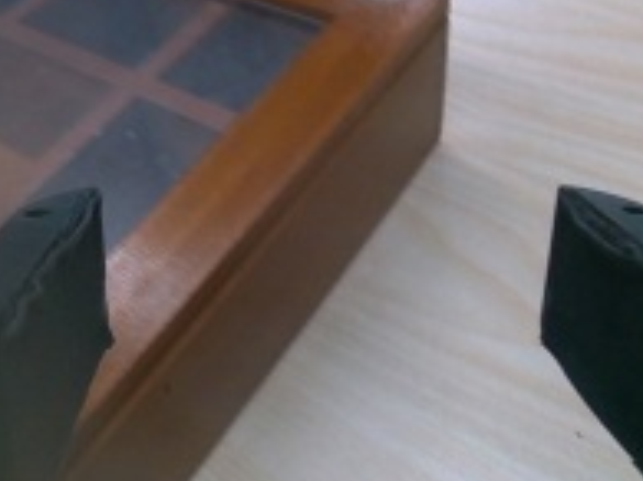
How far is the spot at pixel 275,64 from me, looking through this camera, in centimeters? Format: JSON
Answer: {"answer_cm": 19.9}
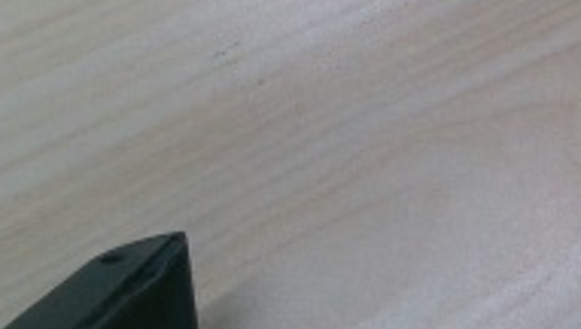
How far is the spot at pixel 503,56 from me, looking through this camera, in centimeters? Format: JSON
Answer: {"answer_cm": 14.5}
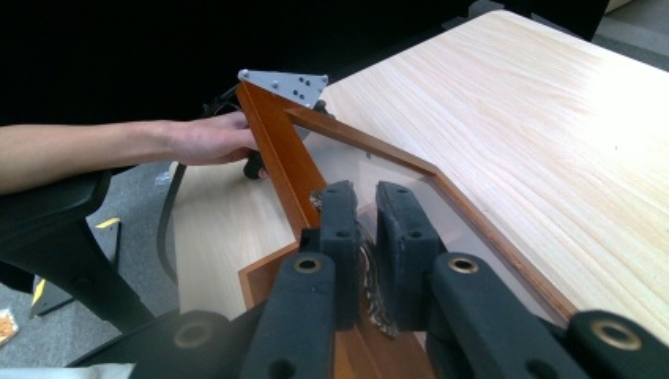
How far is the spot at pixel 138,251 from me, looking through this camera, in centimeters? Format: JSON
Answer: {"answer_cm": 138.0}
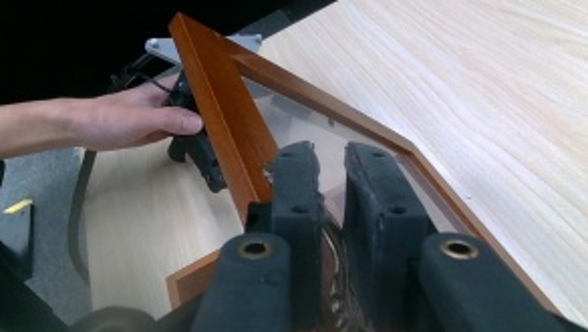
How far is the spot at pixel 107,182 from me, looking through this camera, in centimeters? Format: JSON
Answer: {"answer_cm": 48.1}
